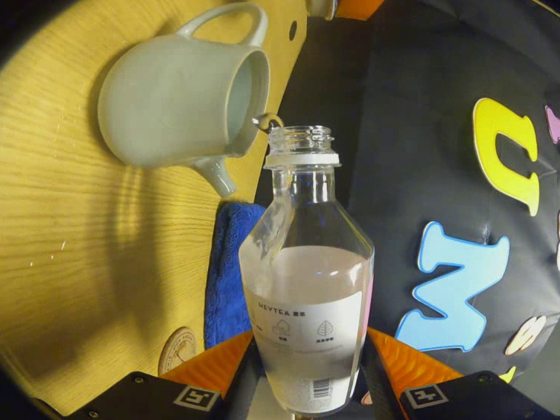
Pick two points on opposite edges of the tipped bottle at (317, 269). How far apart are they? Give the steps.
Physical span ~ 5.4 cm
Opposite edges: (242, 280), (373, 261)
Span in the image = sqrt((373 - 242)**2 + (280 - 261)**2) = 132 px
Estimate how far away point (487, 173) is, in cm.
40.5
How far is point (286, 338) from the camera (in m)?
0.089
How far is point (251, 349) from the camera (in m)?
0.109
